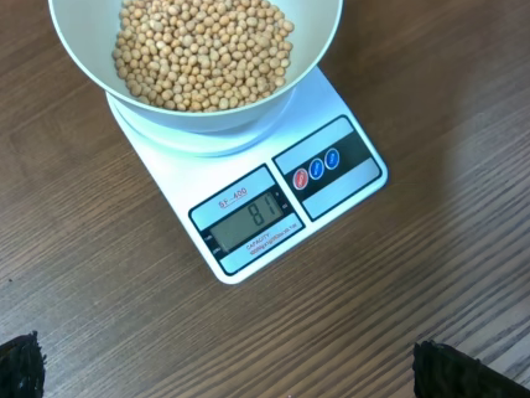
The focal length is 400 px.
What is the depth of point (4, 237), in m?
0.298
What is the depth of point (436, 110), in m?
0.333
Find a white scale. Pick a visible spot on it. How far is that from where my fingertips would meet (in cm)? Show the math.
Where the fingertips would meet: at (234, 360), depth ≈ 9.5 cm
White scale: at (296, 168), depth ≈ 29.5 cm
Forward = object depth − fingertip depth = 29.5 − 9.5 = 20.0 cm
Right of the fingertips ≈ 4.3 cm
Down from the fingertips ≈ -7.0 cm
Total distance = √(forward² + right² + down²) = √(20.0² + 4.3² + (-7.0)²) = 21.6 cm
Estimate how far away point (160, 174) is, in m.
0.288
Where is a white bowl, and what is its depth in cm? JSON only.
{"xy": [84, 13], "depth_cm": 24.3}
